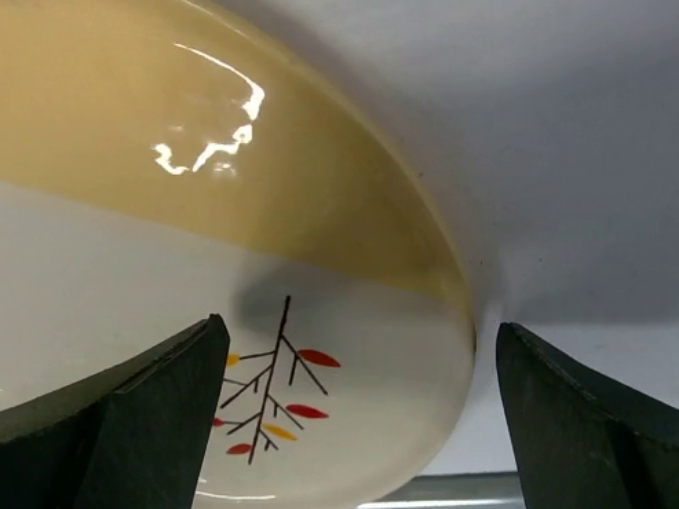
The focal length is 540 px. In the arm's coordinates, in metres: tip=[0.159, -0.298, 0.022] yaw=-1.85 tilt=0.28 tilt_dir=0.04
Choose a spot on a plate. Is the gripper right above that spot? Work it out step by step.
Plate: pixel (152, 171)
Spot straight below the gripper: (365, 304)
Offset right in the picture ≈ -0.056 m
Offset up in the picture ≈ 0.040 m
Picture right, in the arm's axes = (cos(yaw), sin(yaw)) = (cos(-1.85), sin(-1.85)) = (-0.276, -0.961)
Picture up, in the arm's axes = (-sin(yaw), cos(yaw)) = (0.961, -0.276)
Move = offset right × picture right + offset up × picture up = -0.056 × (-0.276, -0.961) + 0.040 × (0.961, -0.276) = (0.054, 0.043) m
Target = tip + move = (0.159, -0.298) + (0.054, 0.043) = (0.213, -0.255) m
Length of the move = √(0.054² + 0.043²) = 0.069 m
Lined up (within 0.02 m)? 0.069 ≥ 0.02, so no
